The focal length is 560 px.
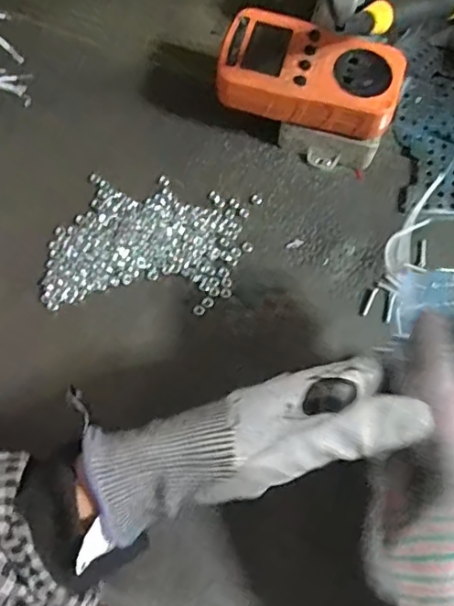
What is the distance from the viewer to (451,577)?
0.257 m

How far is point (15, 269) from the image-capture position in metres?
0.416

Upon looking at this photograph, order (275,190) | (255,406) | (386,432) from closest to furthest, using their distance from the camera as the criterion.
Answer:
1. (386,432)
2. (255,406)
3. (275,190)

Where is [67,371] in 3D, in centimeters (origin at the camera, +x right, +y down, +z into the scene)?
(-11.0, 4.7, 39.0)

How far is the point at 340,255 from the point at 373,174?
79 millimetres

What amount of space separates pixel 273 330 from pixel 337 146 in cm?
15.3

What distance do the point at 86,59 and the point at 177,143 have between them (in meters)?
0.108

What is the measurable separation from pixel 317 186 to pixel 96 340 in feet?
0.682

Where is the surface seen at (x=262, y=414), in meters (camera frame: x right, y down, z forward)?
(0.016, 0.051, 0.255)

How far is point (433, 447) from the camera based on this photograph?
0.261m

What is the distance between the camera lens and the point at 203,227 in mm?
427

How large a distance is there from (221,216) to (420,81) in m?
0.198

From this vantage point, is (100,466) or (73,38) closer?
(100,466)

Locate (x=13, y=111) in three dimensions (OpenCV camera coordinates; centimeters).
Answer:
(-16.4, -14.7, 44.5)

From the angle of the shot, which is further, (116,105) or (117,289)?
(116,105)

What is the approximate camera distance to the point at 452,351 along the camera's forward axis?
0.898 feet

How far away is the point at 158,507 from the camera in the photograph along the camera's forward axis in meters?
0.268

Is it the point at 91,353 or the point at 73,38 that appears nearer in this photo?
the point at 91,353

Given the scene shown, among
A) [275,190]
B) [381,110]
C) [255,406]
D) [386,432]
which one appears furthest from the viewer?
[275,190]

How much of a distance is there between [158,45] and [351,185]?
20.3cm

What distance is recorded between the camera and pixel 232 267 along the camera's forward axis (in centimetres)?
42.0

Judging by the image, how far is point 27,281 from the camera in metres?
0.412

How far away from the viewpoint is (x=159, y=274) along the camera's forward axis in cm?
41.5
